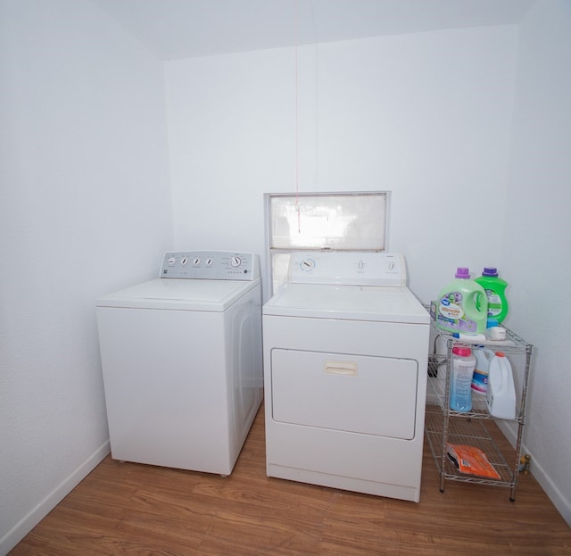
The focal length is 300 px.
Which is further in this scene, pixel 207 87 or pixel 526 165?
pixel 207 87

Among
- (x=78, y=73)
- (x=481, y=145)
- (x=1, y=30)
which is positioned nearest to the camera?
(x=1, y=30)

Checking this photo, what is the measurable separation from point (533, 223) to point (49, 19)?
2439 mm

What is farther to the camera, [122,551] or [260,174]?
[260,174]

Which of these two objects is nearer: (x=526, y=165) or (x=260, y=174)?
(x=526, y=165)

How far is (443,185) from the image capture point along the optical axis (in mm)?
1840

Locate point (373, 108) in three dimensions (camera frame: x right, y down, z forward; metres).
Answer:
(0.54, -1.04, 1.84)

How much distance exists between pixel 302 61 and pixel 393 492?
7.92 ft

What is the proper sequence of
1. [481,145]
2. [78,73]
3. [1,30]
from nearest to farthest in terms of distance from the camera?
[1,30], [78,73], [481,145]

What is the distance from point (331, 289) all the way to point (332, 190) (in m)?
0.69

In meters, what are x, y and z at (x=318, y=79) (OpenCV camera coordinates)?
(0.21, -1.24, 1.88)

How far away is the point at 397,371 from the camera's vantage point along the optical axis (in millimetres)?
1252

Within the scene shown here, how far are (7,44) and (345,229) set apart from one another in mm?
1820

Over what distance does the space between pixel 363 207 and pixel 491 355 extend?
3.70ft

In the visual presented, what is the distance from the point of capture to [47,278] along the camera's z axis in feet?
4.26

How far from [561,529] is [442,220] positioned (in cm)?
153

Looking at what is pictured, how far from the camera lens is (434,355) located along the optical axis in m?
1.84

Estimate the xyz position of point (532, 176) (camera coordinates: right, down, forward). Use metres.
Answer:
(1.27, -0.53, 1.55)

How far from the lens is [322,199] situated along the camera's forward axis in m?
2.06

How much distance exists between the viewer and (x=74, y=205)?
1.42 m

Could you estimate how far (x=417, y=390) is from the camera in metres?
1.25

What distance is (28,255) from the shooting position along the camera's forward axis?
1223 millimetres

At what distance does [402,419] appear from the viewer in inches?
50.5
